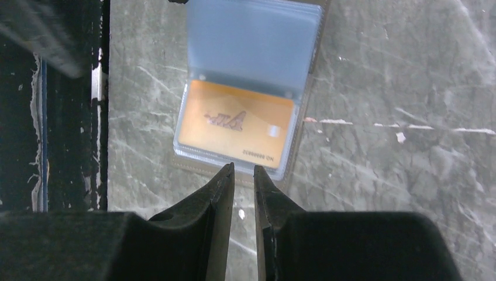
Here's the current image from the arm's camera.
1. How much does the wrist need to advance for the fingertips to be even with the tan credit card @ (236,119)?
6 centimeters
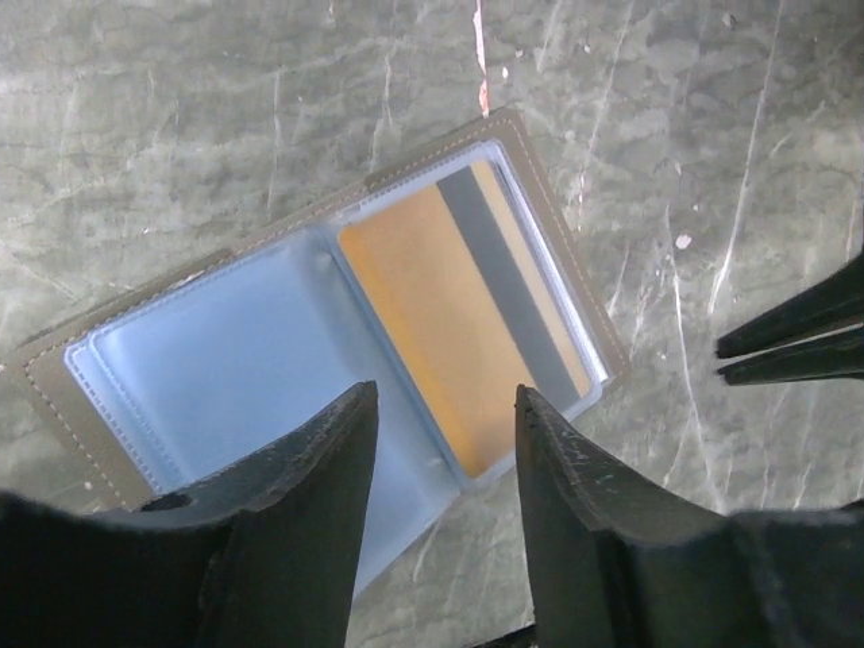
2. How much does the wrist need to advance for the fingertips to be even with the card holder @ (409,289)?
4 centimeters
